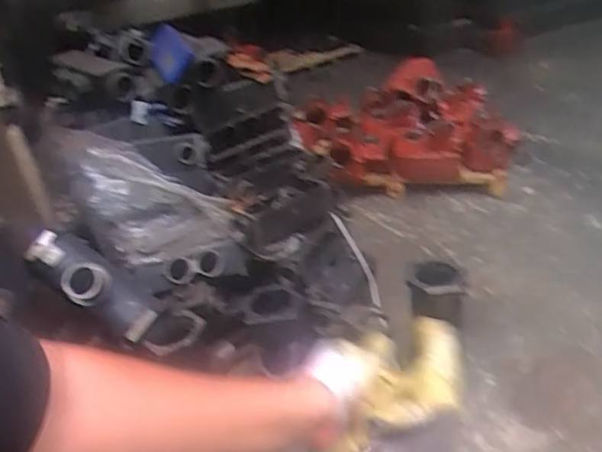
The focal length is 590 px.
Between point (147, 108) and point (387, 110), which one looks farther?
point (387, 110)

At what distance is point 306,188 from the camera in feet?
6.444

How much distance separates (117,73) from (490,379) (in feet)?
4.971

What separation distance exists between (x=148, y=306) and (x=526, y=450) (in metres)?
1.152

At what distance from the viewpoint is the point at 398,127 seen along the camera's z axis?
9.251 ft

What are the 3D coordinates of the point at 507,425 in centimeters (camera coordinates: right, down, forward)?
(61.8, 59.6, 175.7)

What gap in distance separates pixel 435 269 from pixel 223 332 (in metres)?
0.653

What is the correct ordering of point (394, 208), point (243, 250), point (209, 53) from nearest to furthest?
point (209, 53) < point (243, 250) < point (394, 208)

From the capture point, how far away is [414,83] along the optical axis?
2.766m

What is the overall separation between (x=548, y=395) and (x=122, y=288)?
1.348 m

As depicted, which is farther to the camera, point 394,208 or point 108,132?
point 394,208

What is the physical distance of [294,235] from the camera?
1.930m

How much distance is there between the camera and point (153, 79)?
1754 mm

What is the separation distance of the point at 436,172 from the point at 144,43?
149.9 centimetres

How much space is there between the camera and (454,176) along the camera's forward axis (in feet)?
9.069

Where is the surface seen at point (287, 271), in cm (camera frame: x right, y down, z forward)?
(-4.5, 15.0, 194.0)

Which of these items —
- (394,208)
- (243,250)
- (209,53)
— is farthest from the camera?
(394,208)

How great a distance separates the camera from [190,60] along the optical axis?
1.734 m

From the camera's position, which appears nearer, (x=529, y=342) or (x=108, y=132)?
(x=108, y=132)

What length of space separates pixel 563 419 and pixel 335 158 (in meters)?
1.404

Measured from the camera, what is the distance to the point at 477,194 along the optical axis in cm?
280.4

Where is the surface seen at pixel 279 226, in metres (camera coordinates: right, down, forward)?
(-0.070, 0.001, 1.919)

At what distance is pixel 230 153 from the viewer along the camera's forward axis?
6.337 ft
